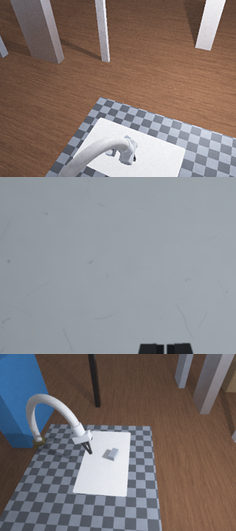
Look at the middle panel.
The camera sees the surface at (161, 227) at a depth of 200 mm.
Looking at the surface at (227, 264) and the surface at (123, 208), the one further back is the surface at (227, 264).
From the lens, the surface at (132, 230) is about 198 mm away.
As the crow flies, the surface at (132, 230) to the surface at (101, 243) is 20 mm.
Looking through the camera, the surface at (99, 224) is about 192 mm away.
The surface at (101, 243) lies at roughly 199 mm from the camera.
